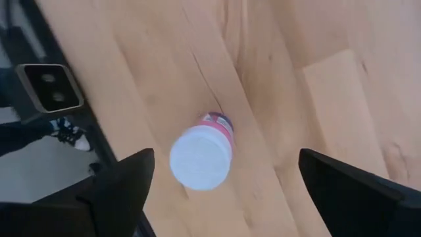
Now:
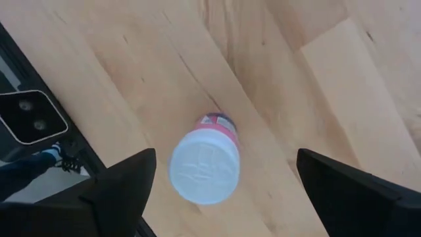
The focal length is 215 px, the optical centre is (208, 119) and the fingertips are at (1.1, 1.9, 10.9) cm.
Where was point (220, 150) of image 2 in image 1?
[216, 146]
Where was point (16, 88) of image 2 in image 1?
[40, 60]
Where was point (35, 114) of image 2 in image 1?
[55, 87]
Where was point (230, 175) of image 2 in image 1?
[221, 169]
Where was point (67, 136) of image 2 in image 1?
[79, 110]
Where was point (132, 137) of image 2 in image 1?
[137, 123]
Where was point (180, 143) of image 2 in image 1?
[182, 135]
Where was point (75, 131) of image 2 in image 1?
[87, 107]
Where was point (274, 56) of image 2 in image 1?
[278, 71]
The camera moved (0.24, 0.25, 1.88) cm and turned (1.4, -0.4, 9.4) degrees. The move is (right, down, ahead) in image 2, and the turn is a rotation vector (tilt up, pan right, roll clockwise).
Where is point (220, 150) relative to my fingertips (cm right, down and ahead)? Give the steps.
In image 1: (216, 146)
Lens distortion: small
Without the rotation = (216, 146) rotated by (-1.4, 0.4, -9.4) degrees = (222, 150)
Shift in x = 222 - 220 = 2 px, too small to triangulate
Depth by eye ≈ 10.8 cm
Right of the camera = (x - centre x) · depth / focal length = (220 - 208) · 10.8 / 215 = 0.6 cm
Down from the camera = (y - centre y) · depth / focal length = (150 - 119) · 10.8 / 215 = 1.6 cm
From the fingertips = (right, down, depth) - fingertips = (0.6, 1.6, 10.8) - (1.1, 1.9, 10.9) = (-0.5, -0.3, -0.1) cm
Between the fingers? yes
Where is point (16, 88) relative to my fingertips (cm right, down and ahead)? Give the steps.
In image 1: (40, 60)
Lens distortion: small
Without the rotation = (40, 60) rotated by (-1.4, 0.4, -9.4) degrees = (36, 94)
Shift in x = 36 - 16 = 20 px
Pixels from centre = 36 - 208 = -172 px
Depth = (focal length · move right - pixels from centre · move ahead) / shift = (215 · 0.24 - (-172) · 1.88) / 20 = (51.6 - (-323.36)) / 20 = 374.96 / 20 = 18.7 cm
Right of the camera = (x - centre x) · depth / focal length = (16 - 208) · 18.7 / 215 = -16.7 cm
Down from the camera = (y - centre y) · depth / focal length = (88 - 119) · 18.7 / 215 = -2.7 cm
From the fingertips = (right, down, depth) - fingertips = (-16.7, -2.7, 18.7) - (1.1, 1.9, 10.9) = (-17.8, -4.6, 7.8) cm
Between the fingers? no
